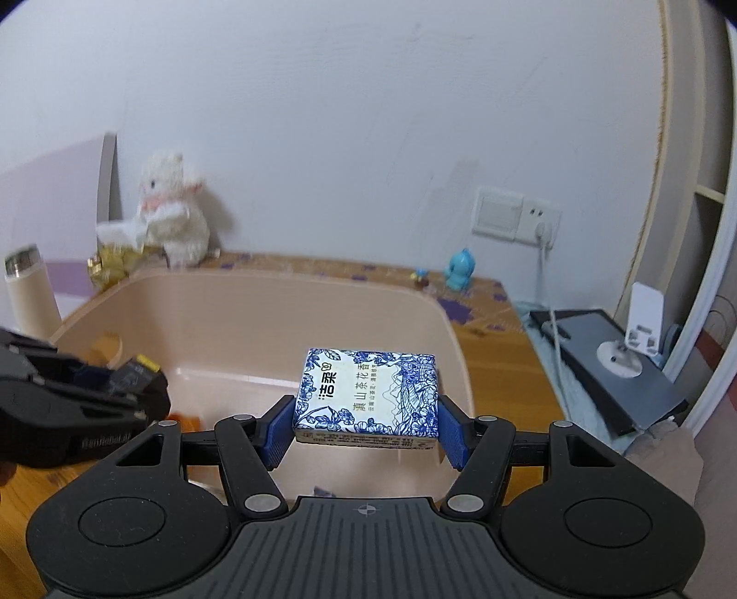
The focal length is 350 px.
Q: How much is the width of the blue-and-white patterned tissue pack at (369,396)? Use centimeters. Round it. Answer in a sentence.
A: The estimated width of the blue-and-white patterned tissue pack at (369,396) is 5 centimeters.
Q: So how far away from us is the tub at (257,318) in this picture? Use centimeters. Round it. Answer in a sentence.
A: The estimated depth of the tub at (257,318) from the camera is 31 centimeters.
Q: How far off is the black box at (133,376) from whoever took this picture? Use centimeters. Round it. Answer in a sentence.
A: In this image, the depth of the black box at (133,376) is roughly 19 centimeters.
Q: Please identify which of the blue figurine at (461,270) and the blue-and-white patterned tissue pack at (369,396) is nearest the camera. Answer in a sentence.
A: Of the blue-and-white patterned tissue pack at (369,396) and the blue figurine at (461,270), the one nearer the lens is the blue-and-white patterned tissue pack.
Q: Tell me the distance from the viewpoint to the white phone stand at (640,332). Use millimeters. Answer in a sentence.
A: From the viewpoint of this photo, the white phone stand at (640,332) is 404 millimeters away.
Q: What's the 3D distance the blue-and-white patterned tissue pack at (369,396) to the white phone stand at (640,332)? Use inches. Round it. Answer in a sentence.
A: The distance separating the blue-and-white patterned tissue pack at (369,396) and the white phone stand at (640,332) is roughly 20 inches.
